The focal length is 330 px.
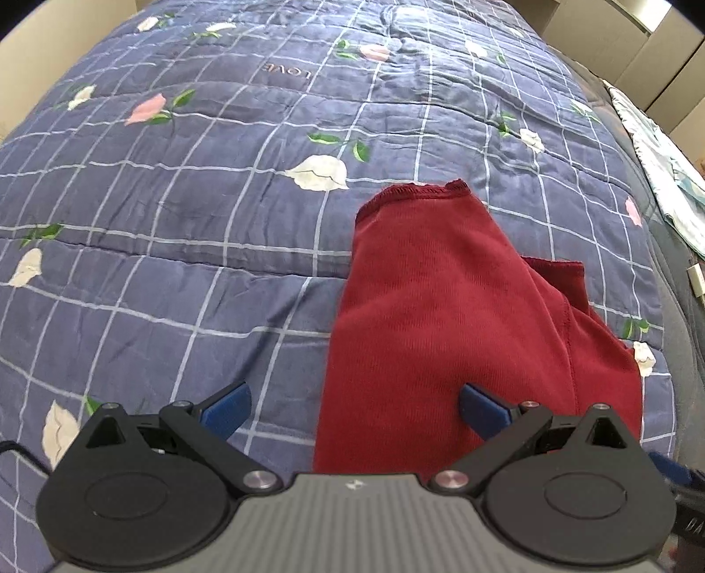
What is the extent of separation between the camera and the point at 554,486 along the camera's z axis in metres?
0.05

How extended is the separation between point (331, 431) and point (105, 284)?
19.9 cm

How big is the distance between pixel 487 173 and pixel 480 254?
14.4 centimetres

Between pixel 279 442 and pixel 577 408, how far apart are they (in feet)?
0.63

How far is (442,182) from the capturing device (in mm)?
259

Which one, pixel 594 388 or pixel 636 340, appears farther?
pixel 636 340

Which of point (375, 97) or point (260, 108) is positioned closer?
point (260, 108)

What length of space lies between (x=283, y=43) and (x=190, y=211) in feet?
1.01

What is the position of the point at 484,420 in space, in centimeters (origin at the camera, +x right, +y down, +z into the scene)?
(5.0, 4.4, 11.6)

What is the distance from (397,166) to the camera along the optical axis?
0.26 metres

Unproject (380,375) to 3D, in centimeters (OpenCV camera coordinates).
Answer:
(1.1, 3.2, 15.1)

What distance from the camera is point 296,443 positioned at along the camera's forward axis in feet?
0.61

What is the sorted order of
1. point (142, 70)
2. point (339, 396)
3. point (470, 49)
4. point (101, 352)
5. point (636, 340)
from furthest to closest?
point (470, 49), point (142, 70), point (636, 340), point (101, 352), point (339, 396)

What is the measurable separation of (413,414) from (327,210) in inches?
6.38

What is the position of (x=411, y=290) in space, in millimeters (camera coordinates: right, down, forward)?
(28, -8, 167)

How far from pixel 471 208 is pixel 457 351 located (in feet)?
0.30

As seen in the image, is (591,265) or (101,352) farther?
(591,265)

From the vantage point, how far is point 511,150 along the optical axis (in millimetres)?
299

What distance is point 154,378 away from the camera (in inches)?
7.09

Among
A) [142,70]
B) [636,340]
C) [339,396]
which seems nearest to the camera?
[339,396]

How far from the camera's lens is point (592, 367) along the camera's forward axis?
0.640 feet

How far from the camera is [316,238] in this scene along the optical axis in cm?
23.1

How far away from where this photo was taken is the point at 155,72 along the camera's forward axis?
0.28 meters
